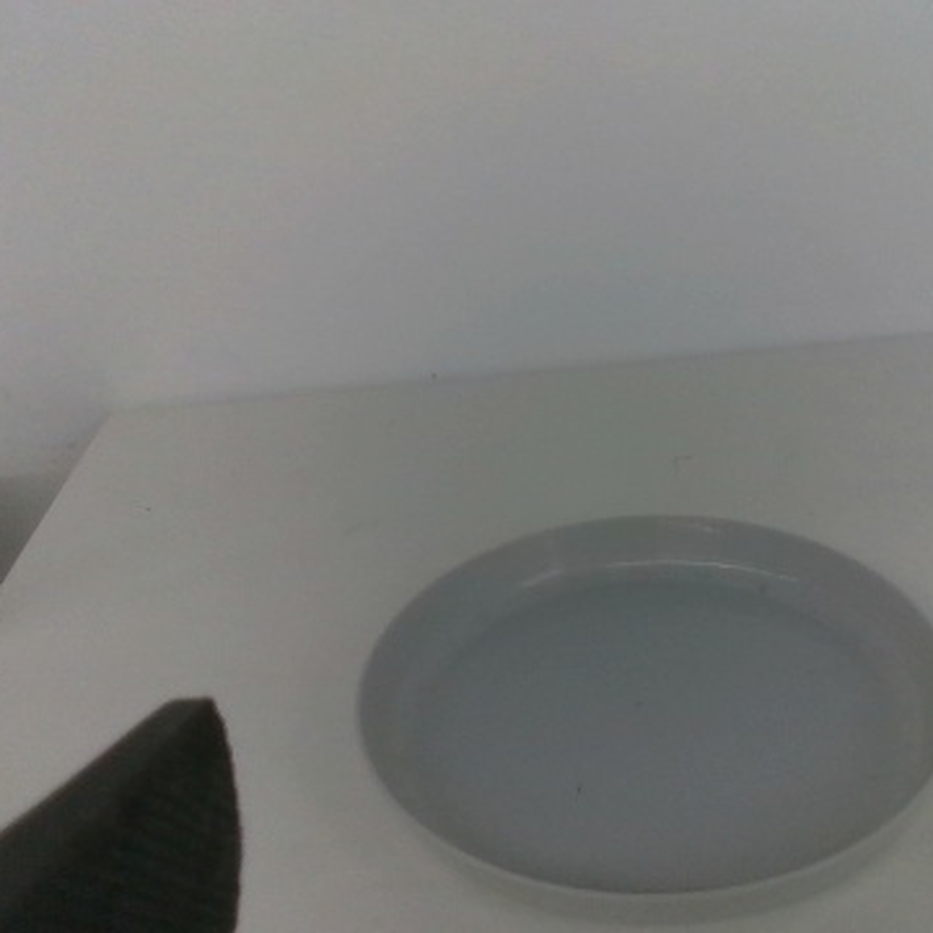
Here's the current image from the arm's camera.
end effector tip to the grey-blue bowl at (659, 698) distance = 27.3cm
